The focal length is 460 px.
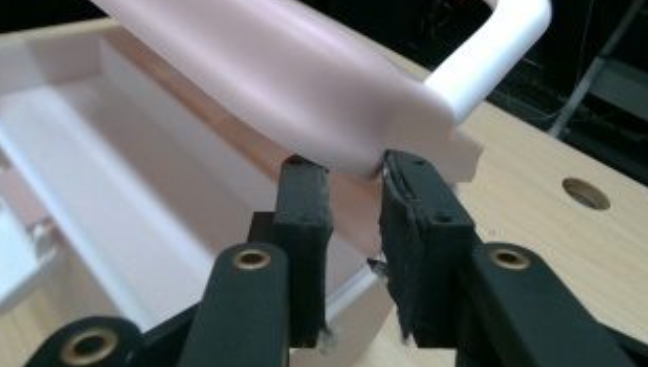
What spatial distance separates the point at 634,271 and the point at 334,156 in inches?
16.21

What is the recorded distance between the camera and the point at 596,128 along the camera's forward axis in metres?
2.00

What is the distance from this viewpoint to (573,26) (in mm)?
1842

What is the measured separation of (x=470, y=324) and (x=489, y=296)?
1.1 cm

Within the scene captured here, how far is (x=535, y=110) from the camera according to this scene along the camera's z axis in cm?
203.9

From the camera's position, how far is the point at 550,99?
2114 mm

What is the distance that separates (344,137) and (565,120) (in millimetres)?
1995

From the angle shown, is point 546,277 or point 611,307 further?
point 611,307

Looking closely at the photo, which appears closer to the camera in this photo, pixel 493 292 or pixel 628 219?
pixel 493 292

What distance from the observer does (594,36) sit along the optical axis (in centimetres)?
180.9

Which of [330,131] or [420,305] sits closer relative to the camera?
[420,305]

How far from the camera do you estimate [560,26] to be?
6.165 feet

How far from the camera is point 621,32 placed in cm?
147.6

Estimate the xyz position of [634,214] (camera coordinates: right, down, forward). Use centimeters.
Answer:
(31.6, 3.2, 47.3)

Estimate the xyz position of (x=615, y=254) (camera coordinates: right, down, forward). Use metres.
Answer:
(0.261, 0.064, 0.418)

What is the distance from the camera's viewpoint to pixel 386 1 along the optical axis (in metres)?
1.66

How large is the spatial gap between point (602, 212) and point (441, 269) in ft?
1.53

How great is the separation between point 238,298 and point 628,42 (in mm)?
2017

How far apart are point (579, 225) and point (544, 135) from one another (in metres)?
0.16

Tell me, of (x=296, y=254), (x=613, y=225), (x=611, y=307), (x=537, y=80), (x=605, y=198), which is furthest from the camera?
(x=537, y=80)

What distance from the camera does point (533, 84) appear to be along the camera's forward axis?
2186 mm

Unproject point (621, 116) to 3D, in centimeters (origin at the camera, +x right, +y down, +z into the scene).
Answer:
(125.3, -28.4, 192.9)

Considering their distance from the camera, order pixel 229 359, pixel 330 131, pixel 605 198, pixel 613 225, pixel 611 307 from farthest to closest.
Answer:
1. pixel 605 198
2. pixel 613 225
3. pixel 611 307
4. pixel 330 131
5. pixel 229 359
